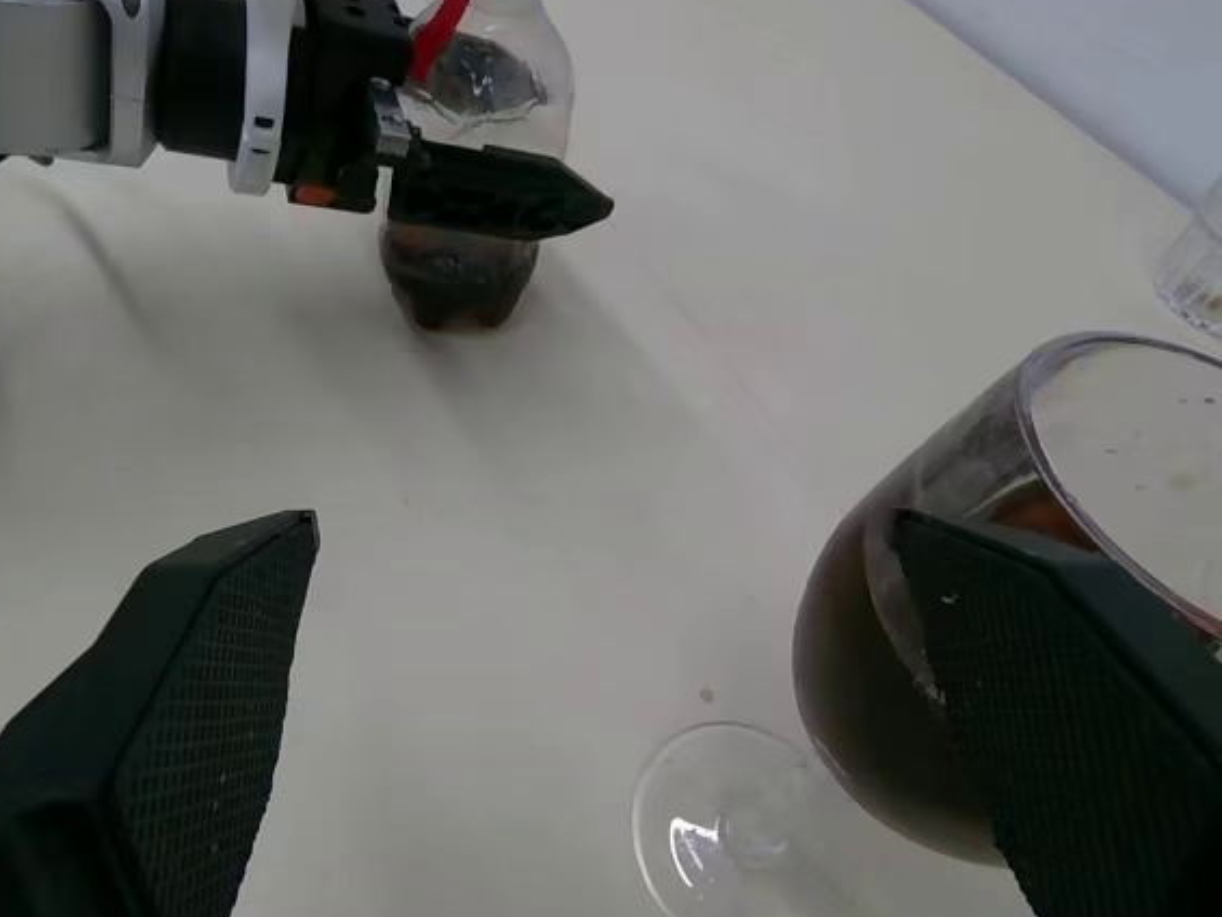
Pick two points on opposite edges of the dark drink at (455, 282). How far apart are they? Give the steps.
Actual span ≈ 5.6 cm
Endpoints: (386, 272), (523, 292)
Apparent span = √((523 − 386)² + (292 − 272)²) = 138 px
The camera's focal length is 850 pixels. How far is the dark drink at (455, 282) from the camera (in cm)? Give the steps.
Distance from the camera = focal length × actual span ÷ apparent span = 850 × 5.6 ÷ 138 = 34.5 cm
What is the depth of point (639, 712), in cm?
26.6
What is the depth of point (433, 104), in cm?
27.1
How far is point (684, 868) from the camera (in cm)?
24.0
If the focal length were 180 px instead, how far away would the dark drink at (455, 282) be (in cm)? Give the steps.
Distance from the camera = focal length × actual span ÷ apparent span = 180 × 5.6 ÷ 138 = 7.3 cm
